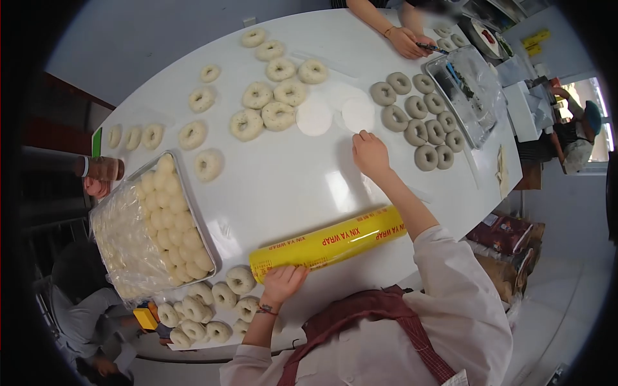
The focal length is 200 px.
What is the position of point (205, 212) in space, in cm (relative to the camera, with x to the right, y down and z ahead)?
(-32.5, 4.8, 49.2)

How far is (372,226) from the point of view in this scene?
1.573 ft

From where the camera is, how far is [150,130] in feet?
1.407

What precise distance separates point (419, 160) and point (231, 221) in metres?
0.593

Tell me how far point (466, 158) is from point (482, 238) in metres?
1.313

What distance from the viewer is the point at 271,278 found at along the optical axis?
1.316 feet

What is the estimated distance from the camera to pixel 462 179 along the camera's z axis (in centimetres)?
61.1

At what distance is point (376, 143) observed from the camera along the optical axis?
44.3cm

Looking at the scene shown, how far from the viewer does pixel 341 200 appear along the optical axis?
0.539 metres

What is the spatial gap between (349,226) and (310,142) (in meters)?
0.244

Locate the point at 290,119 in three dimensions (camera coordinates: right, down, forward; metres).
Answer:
(-0.078, -0.201, 0.491)

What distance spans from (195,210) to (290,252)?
0.296 metres

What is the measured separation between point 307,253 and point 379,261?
0.831 ft

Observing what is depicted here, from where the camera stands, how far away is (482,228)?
135.8 cm

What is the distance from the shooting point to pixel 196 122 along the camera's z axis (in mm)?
466

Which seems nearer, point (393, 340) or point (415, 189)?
point (393, 340)

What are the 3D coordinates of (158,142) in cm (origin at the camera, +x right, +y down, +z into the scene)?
(-49.5, -16.4, 44.1)

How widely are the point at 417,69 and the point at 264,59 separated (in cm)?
55.7

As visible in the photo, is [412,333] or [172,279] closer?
[412,333]

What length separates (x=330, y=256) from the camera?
45.8 centimetres
